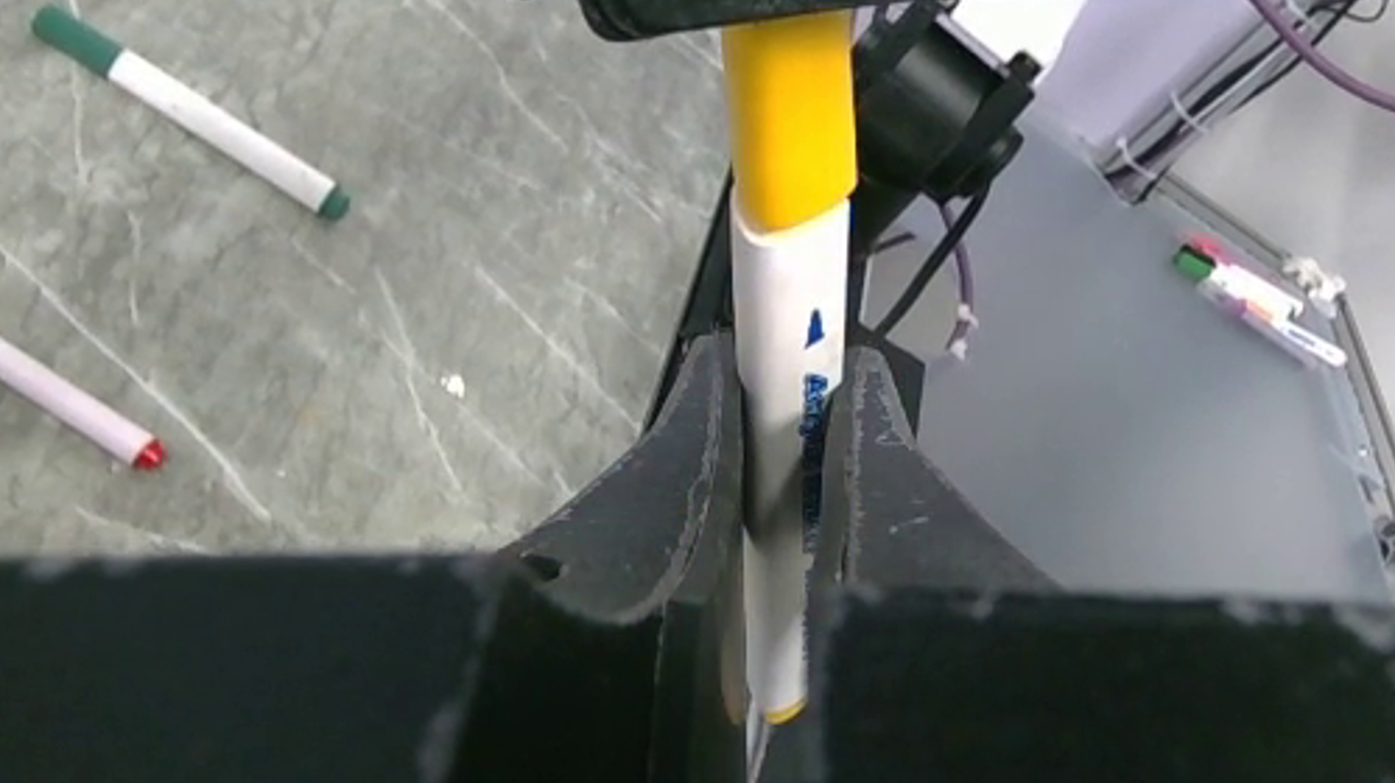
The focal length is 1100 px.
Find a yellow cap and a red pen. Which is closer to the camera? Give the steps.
Yellow cap: at (792, 116), depth ≈ 10.1 cm
Red pen: at (60, 390), depth ≈ 31.2 cm
Depths: 10.1 < 31.2
Closer to the camera: yellow cap
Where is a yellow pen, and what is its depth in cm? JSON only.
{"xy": [786, 300], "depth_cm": 11.6}
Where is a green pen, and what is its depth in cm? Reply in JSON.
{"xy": [194, 110], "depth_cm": 39.8}
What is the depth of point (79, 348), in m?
0.33
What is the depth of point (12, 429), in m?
0.31
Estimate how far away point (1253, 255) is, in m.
0.93
